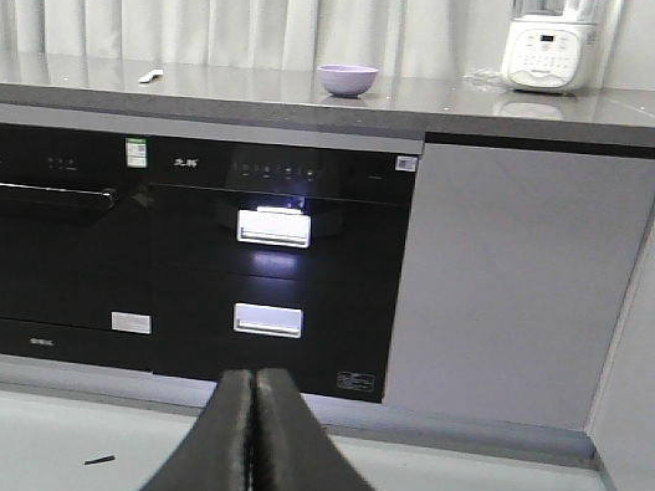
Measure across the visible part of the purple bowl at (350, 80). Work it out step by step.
True size ≈ 11.7 cm
Opposite edges: (320, 80), (374, 80)
Apparent size = 374 − 320 = 54 px
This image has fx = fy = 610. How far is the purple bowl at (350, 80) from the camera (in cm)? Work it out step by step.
Distance = focal length × true size / apparent size = 610 × 11.7 / 54 = 132.2 cm
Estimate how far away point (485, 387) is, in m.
1.452
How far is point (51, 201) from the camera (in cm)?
142.7
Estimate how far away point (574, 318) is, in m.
1.349
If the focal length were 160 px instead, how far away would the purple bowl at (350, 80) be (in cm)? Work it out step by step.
Distance = focal length × true size / apparent size = 160 × 11.7 / 54 = 34.7 cm
